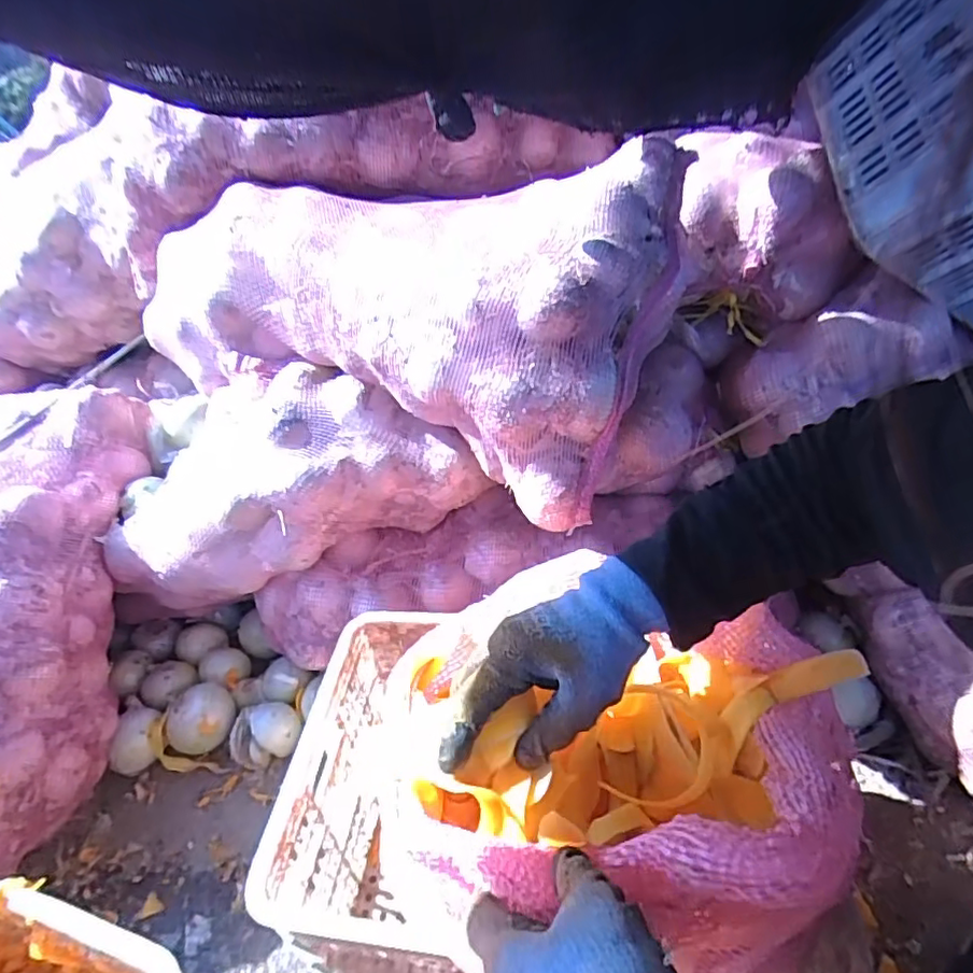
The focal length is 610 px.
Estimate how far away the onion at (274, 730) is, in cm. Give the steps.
Edges: (275, 701), (275, 757)
Physical size ≈ 8.4 cm
Size in pixels = 757 − 701 = 56 px
Distance = focal length × physical size ÷ size in pixels = 610 × 8.4 ÷ 56 = 91.5 cm
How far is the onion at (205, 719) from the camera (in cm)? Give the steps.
Edges: (200, 682), (200, 756)
Physical size ≈ 11.3 cm
Size in pixels = 756 − 682 = 74 px
Distance = focal length × physical size ÷ size in pixels = 610 × 11.3 ÷ 74 = 93.1 cm
